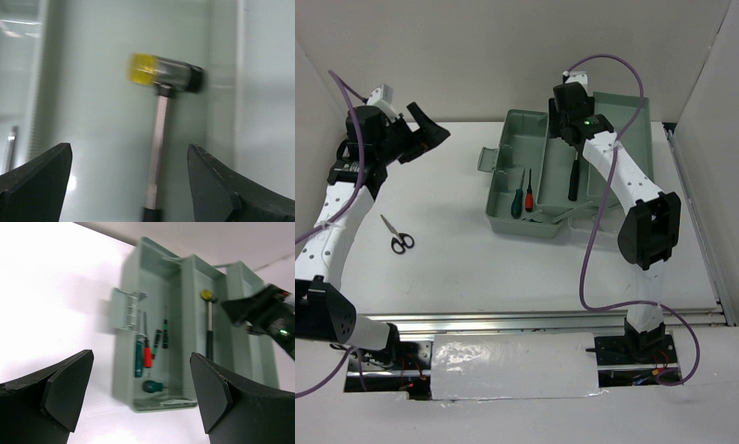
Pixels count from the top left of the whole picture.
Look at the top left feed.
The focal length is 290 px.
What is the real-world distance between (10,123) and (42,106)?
15.9 centimetres

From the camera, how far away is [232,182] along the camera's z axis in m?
0.093

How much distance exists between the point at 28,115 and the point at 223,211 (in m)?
0.158

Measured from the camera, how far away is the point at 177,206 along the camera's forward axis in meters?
0.230

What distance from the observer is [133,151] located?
0.779 ft

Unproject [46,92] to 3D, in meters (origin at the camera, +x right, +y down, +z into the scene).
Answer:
(-0.079, -0.015, 0.222)

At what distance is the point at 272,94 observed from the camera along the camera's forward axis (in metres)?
0.196

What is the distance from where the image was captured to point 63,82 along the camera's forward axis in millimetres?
237

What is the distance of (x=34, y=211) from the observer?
0.325 ft

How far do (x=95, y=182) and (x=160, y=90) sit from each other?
0.091m

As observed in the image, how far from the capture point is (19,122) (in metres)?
0.347

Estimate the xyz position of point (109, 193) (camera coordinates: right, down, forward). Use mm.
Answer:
(-31, 67, 231)

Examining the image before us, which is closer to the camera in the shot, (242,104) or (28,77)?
(242,104)

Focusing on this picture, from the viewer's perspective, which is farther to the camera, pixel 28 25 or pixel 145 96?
pixel 28 25

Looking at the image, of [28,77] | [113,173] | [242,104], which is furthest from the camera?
[28,77]

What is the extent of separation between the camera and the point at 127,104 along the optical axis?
24.3 cm

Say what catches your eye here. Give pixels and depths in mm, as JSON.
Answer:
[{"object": "hammer", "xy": [154, 153], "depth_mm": 232}]

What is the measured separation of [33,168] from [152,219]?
14.0 cm
